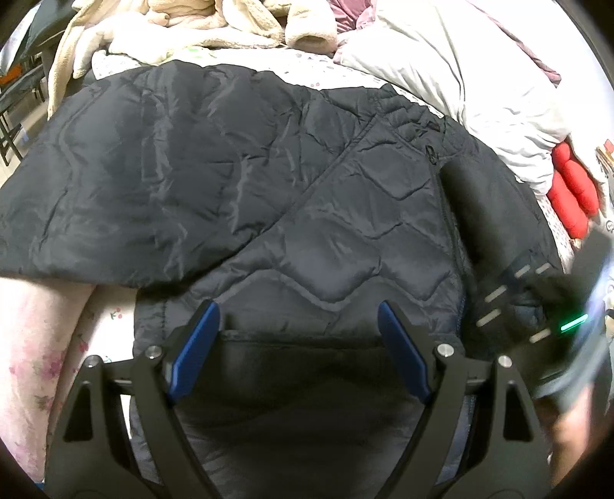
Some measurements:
Input: Estimate depth: the surface at column 223, row 401.
Output: roughly 11 cm
Input: How far is the surface at column 392, row 317 located from the surface at column 362, row 421?
Output: roughly 8 cm
Input: How far away from the viewer does the sheet at pixel column 111, row 318 sit?
Output: roughly 14 cm
